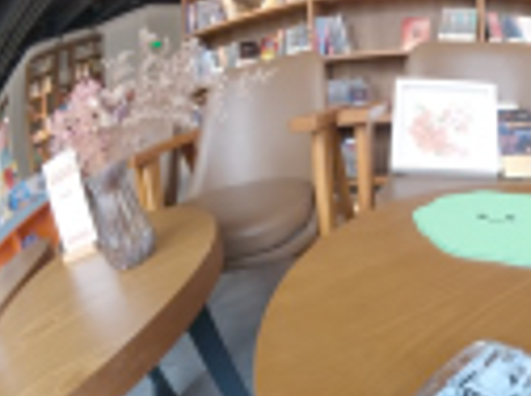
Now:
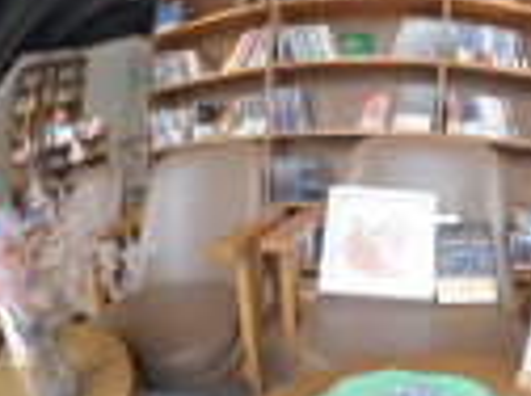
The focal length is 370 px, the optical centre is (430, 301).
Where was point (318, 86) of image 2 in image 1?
[359, 15]
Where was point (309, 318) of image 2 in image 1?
[384, 189]
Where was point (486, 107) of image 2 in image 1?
[525, 26]
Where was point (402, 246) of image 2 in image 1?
[466, 129]
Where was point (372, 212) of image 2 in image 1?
[436, 100]
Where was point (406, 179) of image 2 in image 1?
[464, 73]
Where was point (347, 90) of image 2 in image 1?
[388, 17]
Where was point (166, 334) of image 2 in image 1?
[238, 215]
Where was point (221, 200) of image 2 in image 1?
[284, 102]
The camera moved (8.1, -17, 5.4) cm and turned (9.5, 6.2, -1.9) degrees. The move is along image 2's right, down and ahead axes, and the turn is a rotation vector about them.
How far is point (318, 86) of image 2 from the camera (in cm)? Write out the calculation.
In image 1: (359, 15)
Lens distortion: too large to triangulate
Depth by eye ≈ 177.9 cm
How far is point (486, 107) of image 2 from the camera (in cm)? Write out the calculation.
In image 1: (525, 26)
Lens distortion: too large to triangulate
Depth by eye ≈ 167.8 cm
